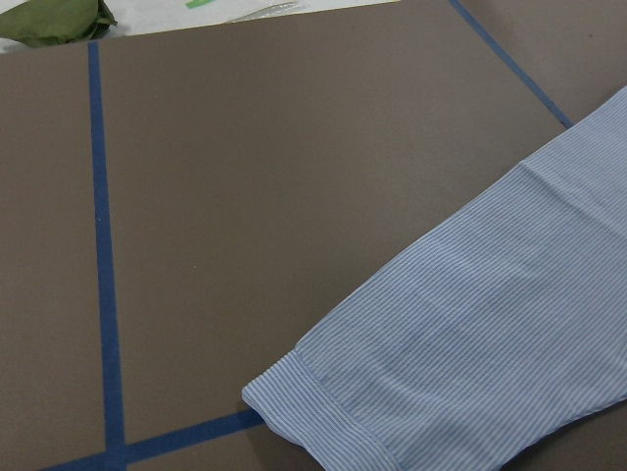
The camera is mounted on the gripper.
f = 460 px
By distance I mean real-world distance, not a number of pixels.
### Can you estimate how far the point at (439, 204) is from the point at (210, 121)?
Measured point to point, the point at (210, 121) and the point at (439, 204) are 20 cm apart.

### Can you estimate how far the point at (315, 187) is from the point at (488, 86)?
Measured point to point, the point at (488, 86) and the point at (315, 187) are 22 cm apart.

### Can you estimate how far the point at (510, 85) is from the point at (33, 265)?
Measured point to point, the point at (33, 265) and the point at (510, 85) are 44 cm apart.

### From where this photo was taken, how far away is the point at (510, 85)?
The point at (510, 85) is at a depth of 44 cm.

